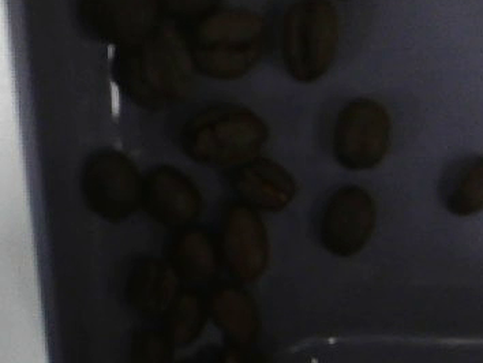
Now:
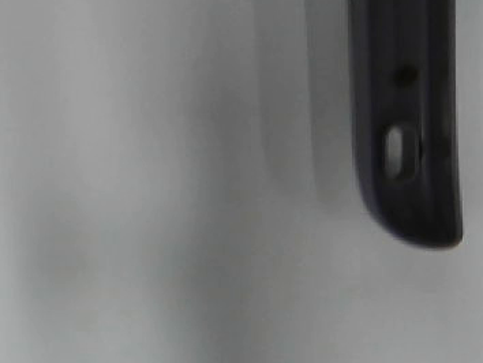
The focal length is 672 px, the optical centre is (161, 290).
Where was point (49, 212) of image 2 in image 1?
out of view
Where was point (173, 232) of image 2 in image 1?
out of view
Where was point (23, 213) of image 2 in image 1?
out of view
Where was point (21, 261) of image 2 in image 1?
out of view
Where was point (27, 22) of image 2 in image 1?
out of view
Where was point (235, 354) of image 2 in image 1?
out of view
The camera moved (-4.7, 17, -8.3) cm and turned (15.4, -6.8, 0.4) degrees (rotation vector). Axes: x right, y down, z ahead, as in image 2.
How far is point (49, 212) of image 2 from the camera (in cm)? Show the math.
In image 1: out of view, so can't triangulate
Depth by eye ≈ 22.6 cm
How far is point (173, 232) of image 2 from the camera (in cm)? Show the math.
In image 1: out of view, so can't triangulate
Depth by eye ≈ 22.7 cm
